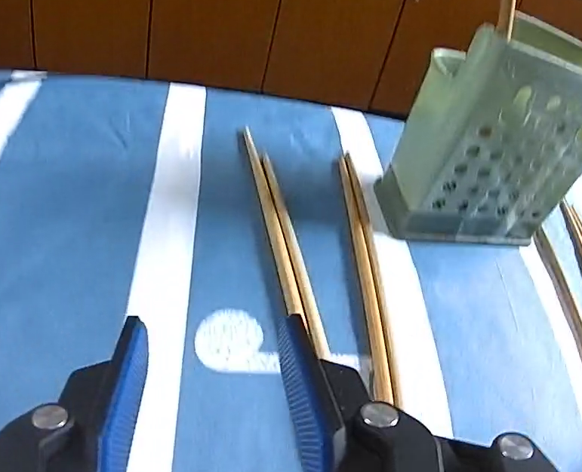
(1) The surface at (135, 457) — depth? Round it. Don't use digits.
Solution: sixteen centimetres
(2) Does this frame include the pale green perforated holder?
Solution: yep
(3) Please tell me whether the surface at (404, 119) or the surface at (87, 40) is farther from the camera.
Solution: the surface at (404, 119)
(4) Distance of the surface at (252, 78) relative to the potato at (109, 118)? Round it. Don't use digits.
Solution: not found
